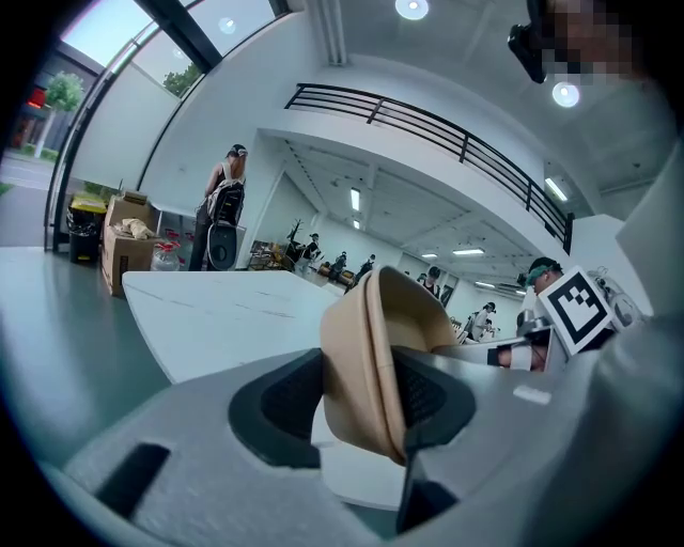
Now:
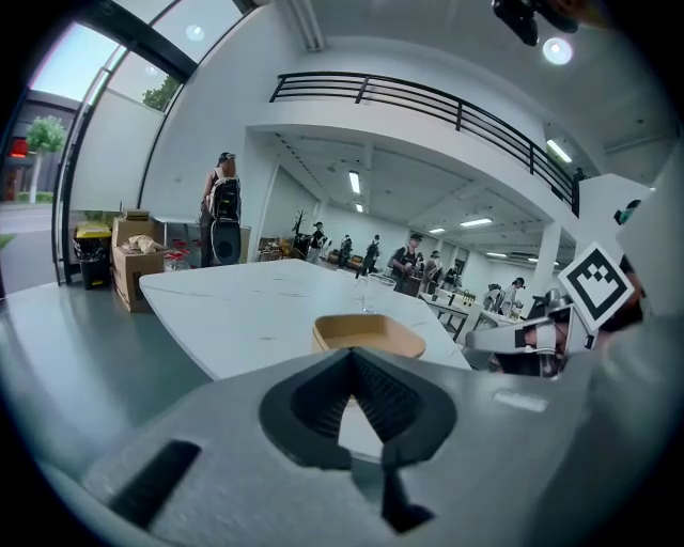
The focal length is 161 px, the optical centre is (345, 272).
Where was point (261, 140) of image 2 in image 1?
[270, 144]
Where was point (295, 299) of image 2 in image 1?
[278, 319]
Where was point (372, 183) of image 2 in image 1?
[372, 202]
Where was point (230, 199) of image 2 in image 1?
[232, 203]
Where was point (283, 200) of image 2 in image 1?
[283, 206]
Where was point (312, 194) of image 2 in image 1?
[312, 205]
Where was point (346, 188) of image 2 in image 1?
[346, 204]
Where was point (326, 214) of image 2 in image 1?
[323, 226]
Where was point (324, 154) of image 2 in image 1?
[329, 168]
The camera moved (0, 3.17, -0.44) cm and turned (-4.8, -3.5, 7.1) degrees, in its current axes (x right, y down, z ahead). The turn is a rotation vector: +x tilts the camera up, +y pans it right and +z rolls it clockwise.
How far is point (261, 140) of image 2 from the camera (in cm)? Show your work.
In image 1: (270, 144)
Lens distortion: too large to triangulate
Depth ≈ 236.2 cm
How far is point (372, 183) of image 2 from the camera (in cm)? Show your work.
In image 1: (372, 202)
Lens distortion: too large to triangulate
Depth ≈ 392.6 cm
